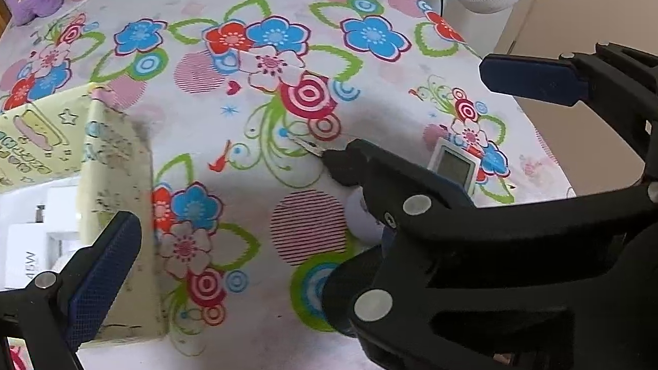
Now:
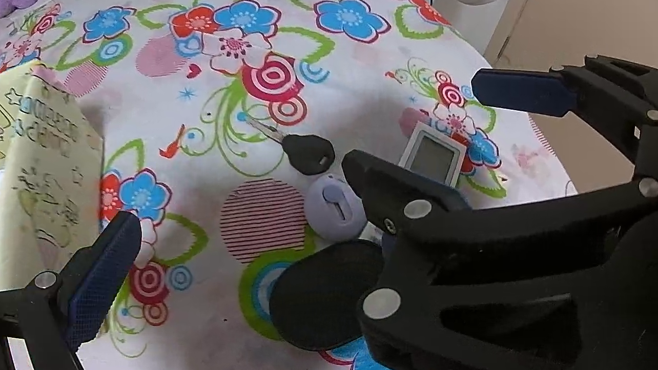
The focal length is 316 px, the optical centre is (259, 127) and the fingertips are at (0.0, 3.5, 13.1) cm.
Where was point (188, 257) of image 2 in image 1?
[242, 262]
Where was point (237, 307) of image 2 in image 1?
[289, 305]
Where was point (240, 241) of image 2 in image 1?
[290, 246]
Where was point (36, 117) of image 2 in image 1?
[103, 140]
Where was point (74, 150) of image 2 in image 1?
[132, 168]
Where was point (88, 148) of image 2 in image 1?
[141, 164]
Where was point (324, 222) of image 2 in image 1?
[362, 227]
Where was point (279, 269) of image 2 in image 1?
[325, 270]
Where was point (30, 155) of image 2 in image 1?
[104, 178]
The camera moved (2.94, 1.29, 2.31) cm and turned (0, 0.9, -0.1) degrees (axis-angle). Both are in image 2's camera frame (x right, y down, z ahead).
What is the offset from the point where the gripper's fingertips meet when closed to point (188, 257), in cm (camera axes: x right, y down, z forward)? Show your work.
Match in image 1: (242, 262)
Lens distortion: too large to triangulate
Depth by eye ≈ 18.3 cm
Right of the camera ≈ -4.5 cm
Down from the camera ≈ 8.1 cm
From the fingertips = (right, down, depth) − fingertips = (-4.5, 8.1, 18.3) − (0.0, 3.5, 13.1) = (-4.5, 4.6, 5.2) cm
Would closing now pinch that exact spot? no
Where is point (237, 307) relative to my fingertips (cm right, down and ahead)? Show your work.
Match in image 1: (289, 305)
Lens distortion: too large to triangulate
Depth by eye ≈ 16.3 cm
Right of the camera ≈ -1.3 cm
Down from the camera ≈ 10.5 cm
From the fingertips = (right, down, depth) − fingertips = (-1.3, 10.5, 16.3) − (0.0, 3.5, 13.1) = (-1.3, 7.0, 3.2) cm
Would closing now pinch that exact spot? no
